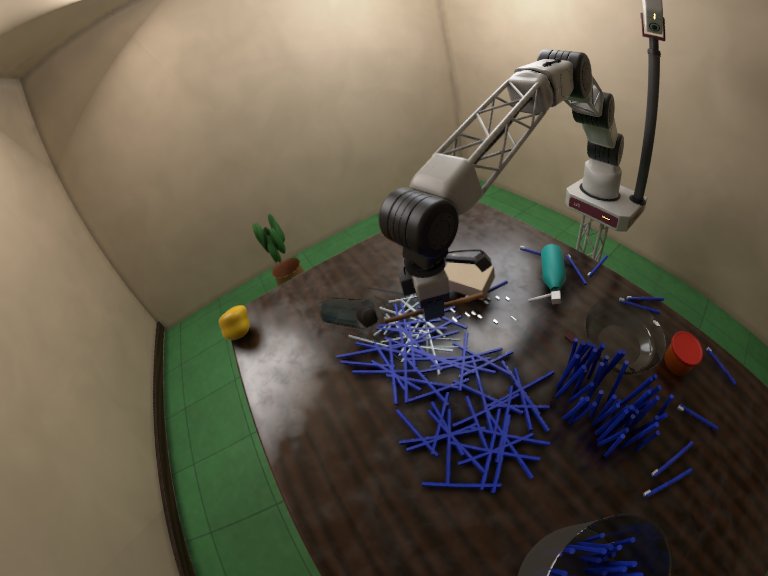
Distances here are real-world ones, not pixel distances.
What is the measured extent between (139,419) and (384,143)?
272.3cm

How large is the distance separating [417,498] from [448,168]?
559 millimetres

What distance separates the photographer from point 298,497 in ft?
1.612

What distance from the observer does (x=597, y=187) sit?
1.075 m

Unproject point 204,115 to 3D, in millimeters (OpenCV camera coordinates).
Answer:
(-1219, -1171, 1597)

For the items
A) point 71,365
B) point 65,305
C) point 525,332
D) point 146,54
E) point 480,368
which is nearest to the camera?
point 480,368

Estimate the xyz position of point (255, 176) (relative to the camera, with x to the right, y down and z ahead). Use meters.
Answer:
(-0.955, -0.828, 2.034)

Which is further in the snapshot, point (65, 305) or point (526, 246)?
point (65, 305)

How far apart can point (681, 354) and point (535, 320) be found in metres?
0.388

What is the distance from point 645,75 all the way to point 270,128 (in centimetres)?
252.4

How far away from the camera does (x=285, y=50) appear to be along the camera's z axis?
1.624 m

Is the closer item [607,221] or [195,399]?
[607,221]

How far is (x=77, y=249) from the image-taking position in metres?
1.259

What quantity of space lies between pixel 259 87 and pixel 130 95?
0.929m

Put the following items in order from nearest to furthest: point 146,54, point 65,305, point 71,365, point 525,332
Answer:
1. point 525,332
2. point 71,365
3. point 65,305
4. point 146,54

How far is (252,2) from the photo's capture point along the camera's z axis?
1.291 meters

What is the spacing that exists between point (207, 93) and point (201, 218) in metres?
0.918

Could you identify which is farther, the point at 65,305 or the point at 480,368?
the point at 65,305

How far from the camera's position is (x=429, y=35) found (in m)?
2.036

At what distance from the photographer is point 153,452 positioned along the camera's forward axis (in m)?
1.192

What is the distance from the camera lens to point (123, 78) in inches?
44.18

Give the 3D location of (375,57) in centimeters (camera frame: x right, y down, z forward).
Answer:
(-6.8, -184.3, 196.5)

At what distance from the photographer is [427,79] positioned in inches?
89.89
